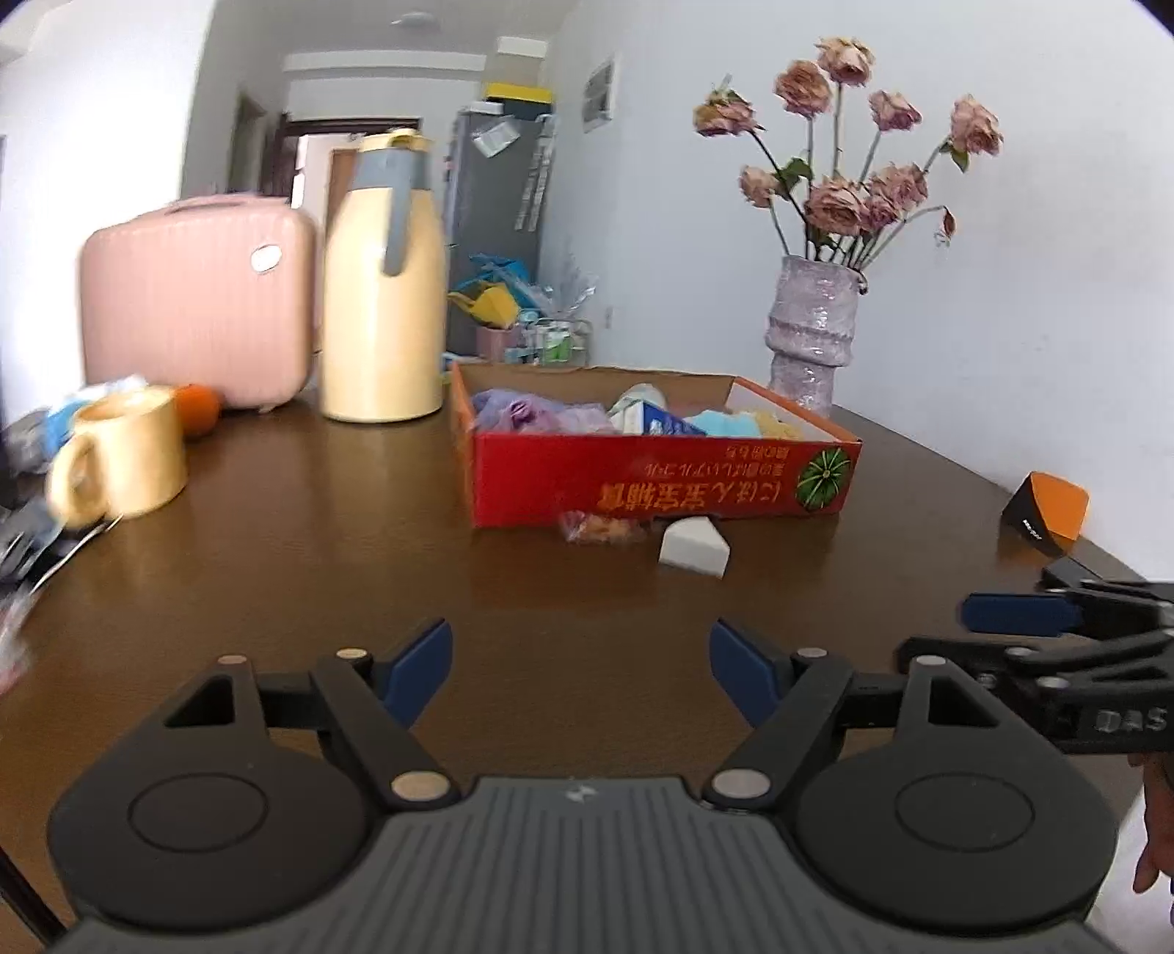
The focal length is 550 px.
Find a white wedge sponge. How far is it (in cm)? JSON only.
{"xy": [692, 549], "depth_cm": 34.5}
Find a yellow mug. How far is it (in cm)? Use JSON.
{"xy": [122, 463], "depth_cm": 29.1}
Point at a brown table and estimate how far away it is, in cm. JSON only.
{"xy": [331, 573], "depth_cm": 29.5}
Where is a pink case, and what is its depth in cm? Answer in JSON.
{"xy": [199, 301], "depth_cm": 45.4}
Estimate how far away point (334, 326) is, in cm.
50.8
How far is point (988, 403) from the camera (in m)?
0.642
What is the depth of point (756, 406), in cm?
57.6
